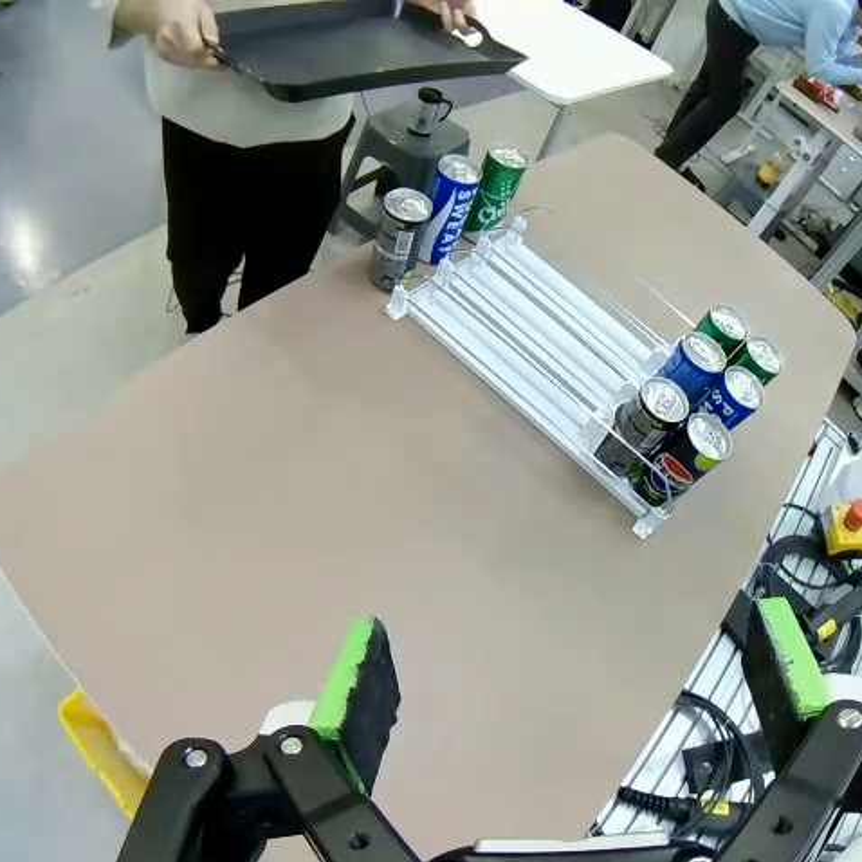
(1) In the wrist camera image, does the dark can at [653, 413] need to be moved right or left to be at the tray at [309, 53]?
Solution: left
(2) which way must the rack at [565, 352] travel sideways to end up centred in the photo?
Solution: left
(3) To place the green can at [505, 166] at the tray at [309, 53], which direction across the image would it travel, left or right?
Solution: left
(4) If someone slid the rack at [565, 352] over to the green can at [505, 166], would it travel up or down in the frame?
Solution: up
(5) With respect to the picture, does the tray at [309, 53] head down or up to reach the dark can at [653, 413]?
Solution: down
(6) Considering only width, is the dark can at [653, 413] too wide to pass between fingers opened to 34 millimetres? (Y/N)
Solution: Y
